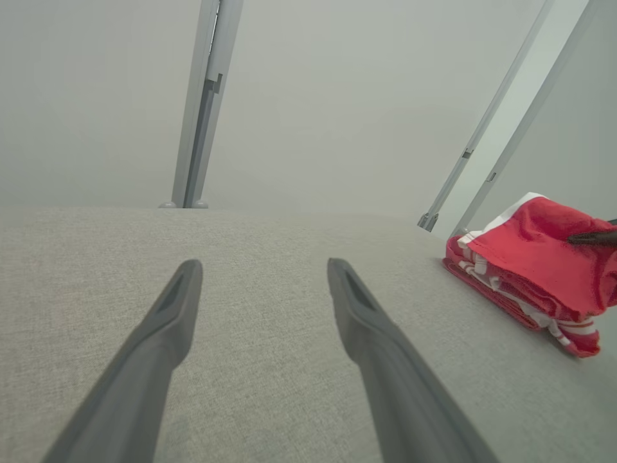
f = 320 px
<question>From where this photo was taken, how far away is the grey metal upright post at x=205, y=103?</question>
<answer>Approximately 59.0 cm.</answer>
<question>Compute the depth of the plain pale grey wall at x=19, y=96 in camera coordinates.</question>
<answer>Approximately 39.6 cm.</answer>
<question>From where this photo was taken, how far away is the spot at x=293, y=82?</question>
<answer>Approximately 67.4 cm.</answer>
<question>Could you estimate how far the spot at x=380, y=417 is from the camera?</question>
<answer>Approximately 6.7 cm.</answer>
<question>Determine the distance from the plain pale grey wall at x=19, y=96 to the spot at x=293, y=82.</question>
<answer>Approximately 48.8 cm.</answer>
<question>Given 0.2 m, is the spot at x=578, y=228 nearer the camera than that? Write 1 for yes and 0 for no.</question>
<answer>0</answer>
